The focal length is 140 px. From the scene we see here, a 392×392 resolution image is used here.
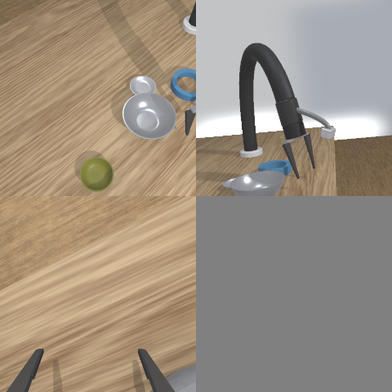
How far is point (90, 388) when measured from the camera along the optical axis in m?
0.160

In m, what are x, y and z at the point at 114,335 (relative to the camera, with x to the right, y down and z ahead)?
(0.016, 0.041, 0.144)

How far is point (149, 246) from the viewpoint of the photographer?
12.2cm

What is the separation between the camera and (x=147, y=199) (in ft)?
3.044

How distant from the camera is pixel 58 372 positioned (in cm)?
15.2

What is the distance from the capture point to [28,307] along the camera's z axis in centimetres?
13.2

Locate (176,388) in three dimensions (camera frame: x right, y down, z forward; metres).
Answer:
(0.060, 0.073, 0.114)

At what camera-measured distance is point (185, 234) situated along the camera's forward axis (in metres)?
0.121

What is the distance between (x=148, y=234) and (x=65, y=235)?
943 mm

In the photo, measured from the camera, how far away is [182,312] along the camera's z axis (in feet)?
0.460

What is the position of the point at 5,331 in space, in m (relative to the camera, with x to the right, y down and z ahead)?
(-0.091, 0.037, 0.137)

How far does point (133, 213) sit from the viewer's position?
0.943m

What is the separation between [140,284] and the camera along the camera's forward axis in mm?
131

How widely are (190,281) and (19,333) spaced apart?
0.167m

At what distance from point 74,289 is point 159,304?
8.1 cm

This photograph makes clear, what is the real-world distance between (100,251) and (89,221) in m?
0.934
